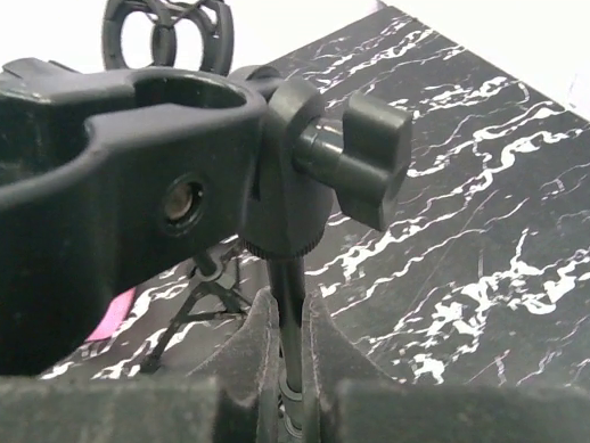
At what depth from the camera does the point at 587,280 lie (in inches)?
15.11

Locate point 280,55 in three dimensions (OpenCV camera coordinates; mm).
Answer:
(-23, -265, 725)

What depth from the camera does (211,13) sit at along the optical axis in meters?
0.270

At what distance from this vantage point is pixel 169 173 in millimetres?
79

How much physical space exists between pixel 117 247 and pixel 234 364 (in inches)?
1.22

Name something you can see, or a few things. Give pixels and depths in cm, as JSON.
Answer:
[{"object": "black clip", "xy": [105, 170], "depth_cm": 6.7}]

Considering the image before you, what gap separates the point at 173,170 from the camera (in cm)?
7.9

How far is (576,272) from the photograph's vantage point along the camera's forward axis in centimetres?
39.0

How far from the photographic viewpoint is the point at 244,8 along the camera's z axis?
70.1 cm

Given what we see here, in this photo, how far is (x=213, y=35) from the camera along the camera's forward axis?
0.272 metres

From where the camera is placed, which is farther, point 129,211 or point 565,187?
point 565,187

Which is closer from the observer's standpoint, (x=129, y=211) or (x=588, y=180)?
(x=129, y=211)

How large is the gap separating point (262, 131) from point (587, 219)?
1.416 ft

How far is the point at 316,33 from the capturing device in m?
0.777

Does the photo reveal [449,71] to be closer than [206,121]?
No

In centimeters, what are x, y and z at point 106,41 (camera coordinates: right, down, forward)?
(-11.5, -10.9, 27.6)

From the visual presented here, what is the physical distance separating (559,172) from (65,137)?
0.500 meters

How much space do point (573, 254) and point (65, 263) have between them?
444 mm
